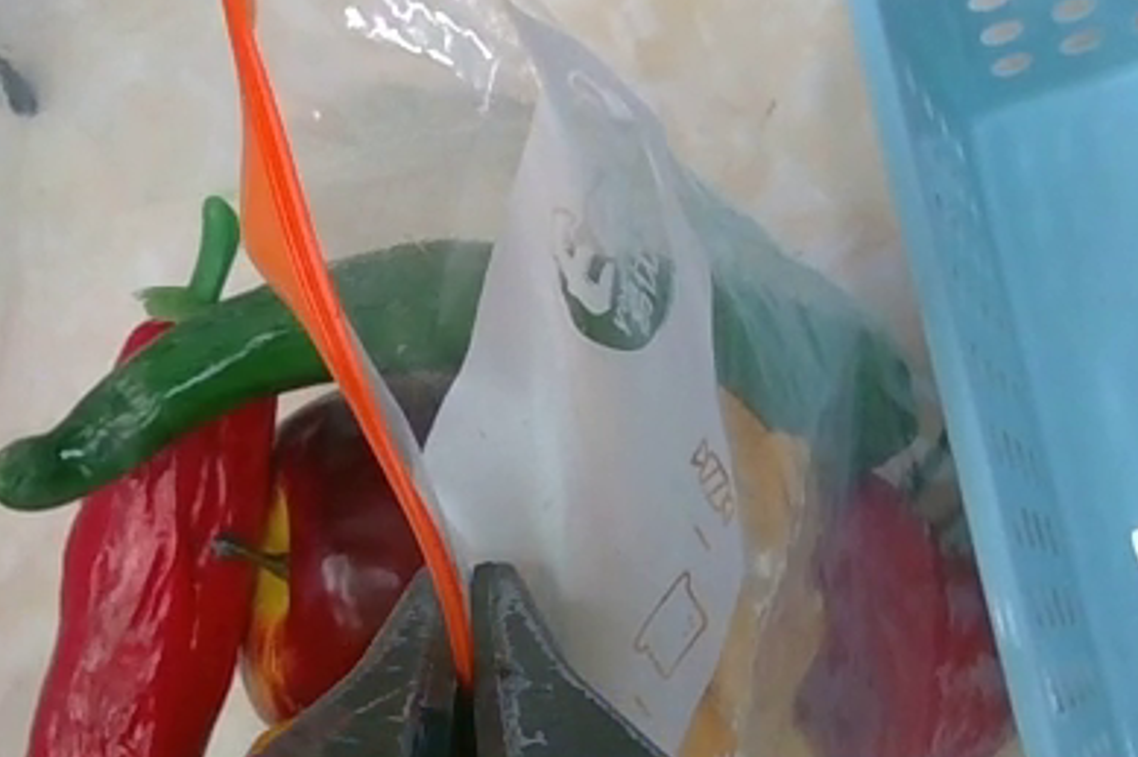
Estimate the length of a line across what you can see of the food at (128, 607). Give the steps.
Physical size ≈ 2.9 cm
Edges: (59, 594), (243, 630)
Size in pixels = √((243 − 59)² + (630 − 594)²) = 187 px
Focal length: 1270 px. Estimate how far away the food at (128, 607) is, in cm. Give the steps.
Depth = focal length × physical size ÷ size in pixels = 1270 × 2.9 ÷ 187 = 19.7 cm
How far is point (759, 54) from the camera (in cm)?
33.6
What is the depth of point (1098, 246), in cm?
28.8
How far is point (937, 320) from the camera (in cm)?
22.3
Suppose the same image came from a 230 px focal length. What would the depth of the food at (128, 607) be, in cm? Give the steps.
Depth = focal length × physical size ÷ size in pixels = 230 × 2.9 ÷ 187 = 3.6 cm
